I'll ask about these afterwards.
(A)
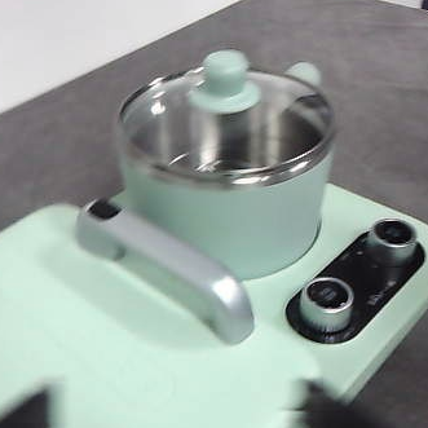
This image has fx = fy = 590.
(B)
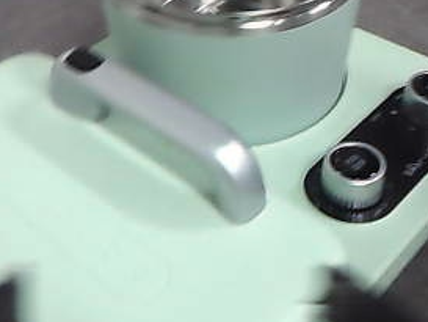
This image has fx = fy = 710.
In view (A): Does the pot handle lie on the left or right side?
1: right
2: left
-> 2
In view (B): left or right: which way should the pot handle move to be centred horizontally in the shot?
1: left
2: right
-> 2
